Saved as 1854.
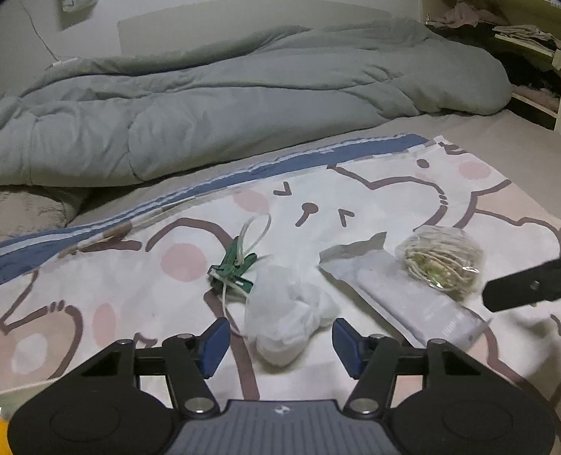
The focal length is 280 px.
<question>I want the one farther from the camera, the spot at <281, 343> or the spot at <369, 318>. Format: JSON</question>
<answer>{"answer": "spot at <369, 318>"}</answer>
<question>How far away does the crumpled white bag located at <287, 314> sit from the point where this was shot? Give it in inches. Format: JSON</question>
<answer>{"answer_in": 7.0}</answer>
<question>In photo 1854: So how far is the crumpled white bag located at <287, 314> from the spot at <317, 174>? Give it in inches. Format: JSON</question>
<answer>{"answer_in": 8.9}</answer>
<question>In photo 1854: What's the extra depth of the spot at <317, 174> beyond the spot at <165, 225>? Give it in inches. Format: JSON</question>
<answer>{"answer_in": 2.6}</answer>
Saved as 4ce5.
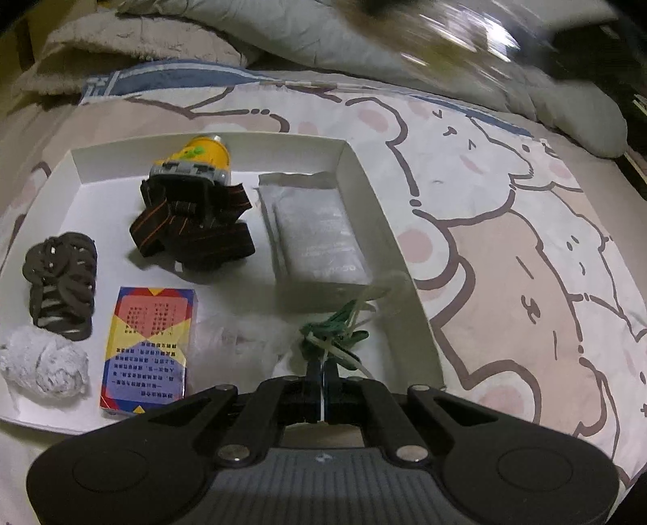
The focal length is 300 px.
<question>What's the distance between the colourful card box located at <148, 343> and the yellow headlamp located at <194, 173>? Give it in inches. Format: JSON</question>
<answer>{"answer_in": 5.5}</answer>
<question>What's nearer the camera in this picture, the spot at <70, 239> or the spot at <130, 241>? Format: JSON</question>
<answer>{"answer": "spot at <70, 239>"}</answer>
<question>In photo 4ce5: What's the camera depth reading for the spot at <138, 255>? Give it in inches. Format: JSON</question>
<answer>{"answer_in": 8.8}</answer>
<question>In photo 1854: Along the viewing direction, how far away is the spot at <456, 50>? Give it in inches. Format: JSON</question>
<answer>{"answer_in": 32.0}</answer>
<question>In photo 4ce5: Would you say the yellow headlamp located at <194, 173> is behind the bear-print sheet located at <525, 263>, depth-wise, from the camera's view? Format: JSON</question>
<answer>{"answer": false}</answer>
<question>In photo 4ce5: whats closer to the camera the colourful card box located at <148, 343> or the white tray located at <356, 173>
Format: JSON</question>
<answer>{"answer": "colourful card box"}</answer>
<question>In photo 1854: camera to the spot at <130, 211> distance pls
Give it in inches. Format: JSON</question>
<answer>{"answer_in": 15.4}</answer>
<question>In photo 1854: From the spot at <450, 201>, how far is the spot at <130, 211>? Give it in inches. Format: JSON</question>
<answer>{"answer_in": 18.6}</answer>
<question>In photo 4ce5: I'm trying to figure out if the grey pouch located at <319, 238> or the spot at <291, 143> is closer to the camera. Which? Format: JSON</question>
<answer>{"answer": "grey pouch located at <319, 238>"}</answer>
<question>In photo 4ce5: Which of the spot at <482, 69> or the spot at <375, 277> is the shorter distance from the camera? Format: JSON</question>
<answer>{"answer": "spot at <375, 277>"}</answer>
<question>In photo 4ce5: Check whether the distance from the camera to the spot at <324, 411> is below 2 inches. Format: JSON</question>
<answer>{"answer": false}</answer>
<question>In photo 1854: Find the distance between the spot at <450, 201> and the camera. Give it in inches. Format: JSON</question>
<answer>{"answer_in": 13.5}</answer>
